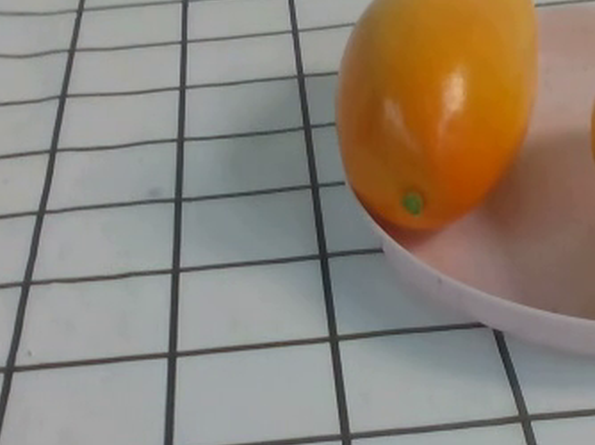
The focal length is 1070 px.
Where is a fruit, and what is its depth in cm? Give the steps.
Location: (439, 63)
Endpoints: (344, 57), (531, 104)
Size in pixels = sqrt((531 - 344)^2 + (104 - 57)^2) = 193 px
Actual size: about 5.9 cm
Distance from the camera = focal length * actual size / size in pixels = 1070 * 5.9 / 193 = 32.7 cm
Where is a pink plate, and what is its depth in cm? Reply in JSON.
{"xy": [533, 266], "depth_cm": 33.3}
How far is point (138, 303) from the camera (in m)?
0.34
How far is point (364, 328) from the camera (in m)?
0.32
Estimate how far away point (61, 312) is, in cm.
33.8
